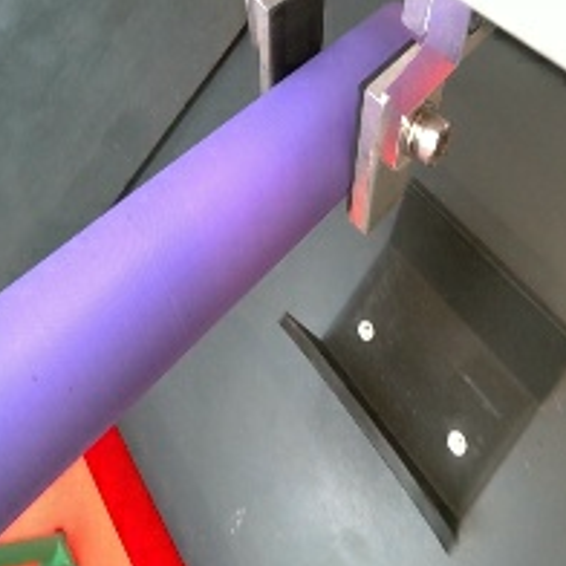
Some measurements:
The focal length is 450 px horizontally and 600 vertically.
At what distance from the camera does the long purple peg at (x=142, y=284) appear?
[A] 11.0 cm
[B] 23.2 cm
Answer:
A
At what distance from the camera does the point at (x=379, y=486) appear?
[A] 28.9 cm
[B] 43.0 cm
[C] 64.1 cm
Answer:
A
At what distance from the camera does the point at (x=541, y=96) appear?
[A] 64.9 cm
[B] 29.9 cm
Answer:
B
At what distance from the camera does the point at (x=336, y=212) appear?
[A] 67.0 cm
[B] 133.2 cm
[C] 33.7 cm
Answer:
C
